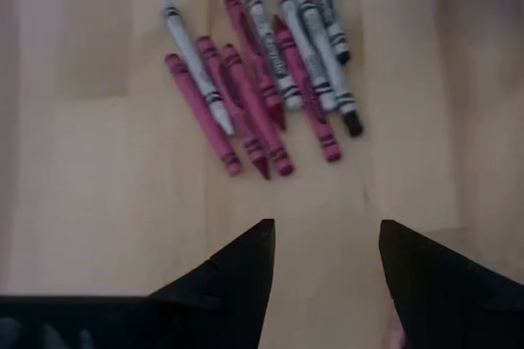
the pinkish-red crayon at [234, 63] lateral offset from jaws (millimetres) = 48 left
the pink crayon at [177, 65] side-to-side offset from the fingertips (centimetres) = 8.1 left
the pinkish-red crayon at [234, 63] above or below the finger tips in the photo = above
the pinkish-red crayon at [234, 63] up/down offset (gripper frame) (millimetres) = 56 up
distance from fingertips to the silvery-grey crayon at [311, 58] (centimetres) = 10.8
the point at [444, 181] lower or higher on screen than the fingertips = higher
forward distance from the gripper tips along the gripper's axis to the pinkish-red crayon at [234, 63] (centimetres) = 9.3
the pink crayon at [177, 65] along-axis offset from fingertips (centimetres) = 9.4
